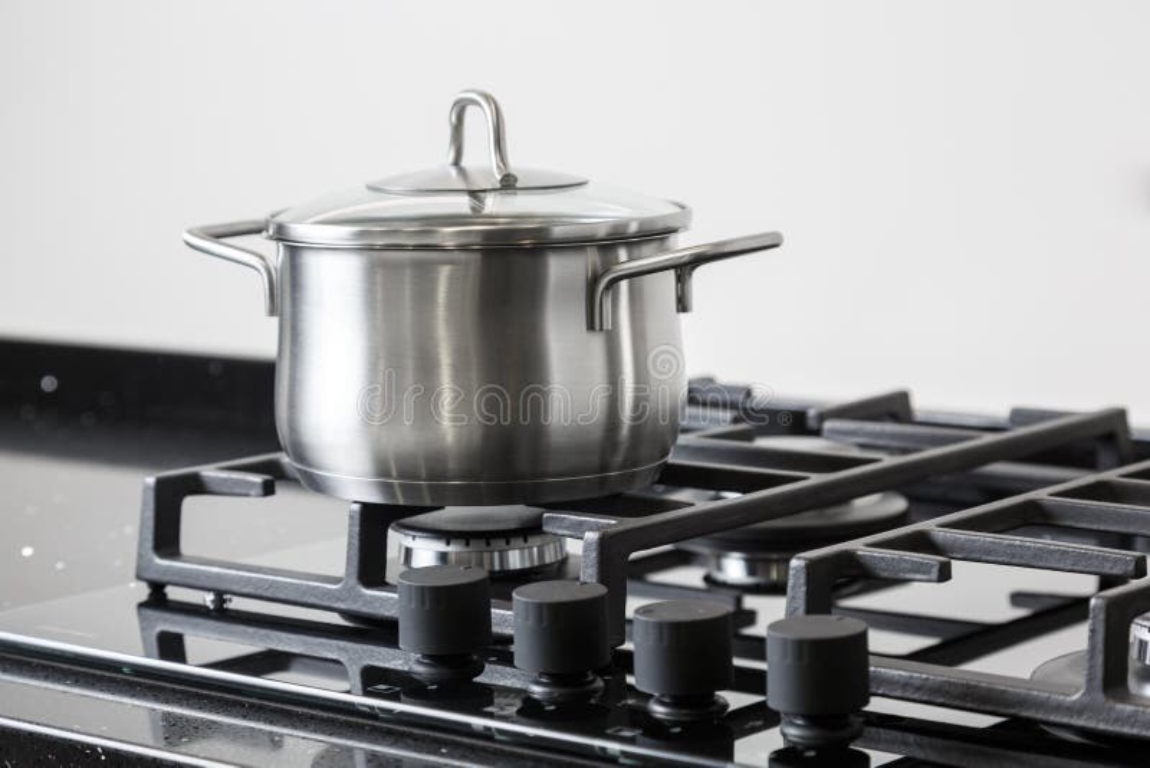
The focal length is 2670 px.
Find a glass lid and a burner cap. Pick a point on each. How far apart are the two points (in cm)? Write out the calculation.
Glass lid: pixel (476, 203), depth ~ 125.6 cm
Burner cap: pixel (479, 540), depth ~ 129.6 cm
Gap in the image plane ~ 16.1 cm
Depth gap = 129.6 - 125.6 = 4.0 cm
Total distance = sqrt(gap in the image plane**2 + depth gap**2) = sqrt(16.1**2 + 4.0**2) = 16.6 cm
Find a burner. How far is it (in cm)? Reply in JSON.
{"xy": [794, 531], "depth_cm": 139.5}
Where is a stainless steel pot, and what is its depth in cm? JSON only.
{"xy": [477, 332], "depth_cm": 122.4}
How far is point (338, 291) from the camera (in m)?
1.245
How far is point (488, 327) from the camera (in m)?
1.224
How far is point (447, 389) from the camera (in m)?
1.224
